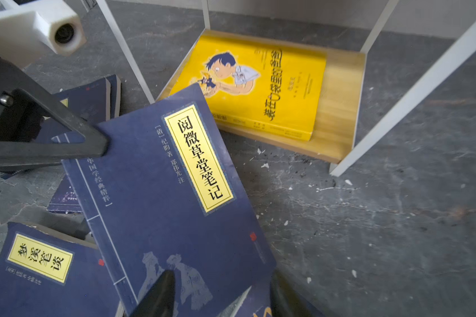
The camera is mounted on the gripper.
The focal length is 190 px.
For the fingers to line up with the yellow book at (259, 81), the hand should shift 5 centimetres right.
The hand is nearer to either the navy book at (165, 203) or the yellow label at (184, 123), and that one is the navy book.
From where the picture was taken, the yellow book at (259, 81) is about 28 centimetres away.
In this camera frame, the fingers aim at the yellow book at (259, 81) once they move up.
